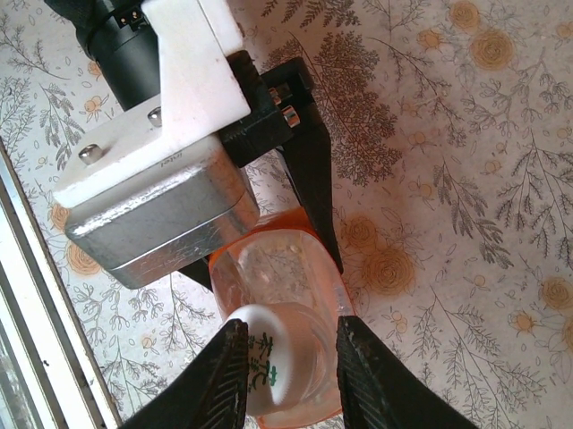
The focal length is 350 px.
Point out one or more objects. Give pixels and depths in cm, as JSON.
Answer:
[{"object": "bottle", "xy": [277, 268], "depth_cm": 15.6}, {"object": "white ribbed cap", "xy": [269, 357], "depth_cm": 9.8}]

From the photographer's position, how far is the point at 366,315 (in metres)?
0.295

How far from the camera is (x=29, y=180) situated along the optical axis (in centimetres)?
31.8

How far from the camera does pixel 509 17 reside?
31.2cm

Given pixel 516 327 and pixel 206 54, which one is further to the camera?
pixel 516 327

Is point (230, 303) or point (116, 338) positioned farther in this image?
point (116, 338)

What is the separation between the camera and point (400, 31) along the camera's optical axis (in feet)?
1.034

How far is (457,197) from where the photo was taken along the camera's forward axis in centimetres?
30.0

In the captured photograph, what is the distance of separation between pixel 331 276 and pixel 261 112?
0.319 ft

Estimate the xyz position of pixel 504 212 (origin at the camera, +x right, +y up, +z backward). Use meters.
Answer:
(0.186, 0.005, -0.298)

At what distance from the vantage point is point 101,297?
1.004ft

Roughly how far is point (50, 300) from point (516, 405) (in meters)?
0.407

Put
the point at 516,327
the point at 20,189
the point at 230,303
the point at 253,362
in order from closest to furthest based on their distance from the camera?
the point at 253,362 < the point at 230,303 < the point at 516,327 < the point at 20,189

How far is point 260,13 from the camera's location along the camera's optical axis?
12.68 inches

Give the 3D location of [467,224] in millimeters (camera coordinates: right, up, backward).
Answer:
(155, -6, -298)

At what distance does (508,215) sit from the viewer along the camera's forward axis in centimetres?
29.7

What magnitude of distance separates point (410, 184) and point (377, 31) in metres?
0.144

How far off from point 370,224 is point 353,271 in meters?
0.043
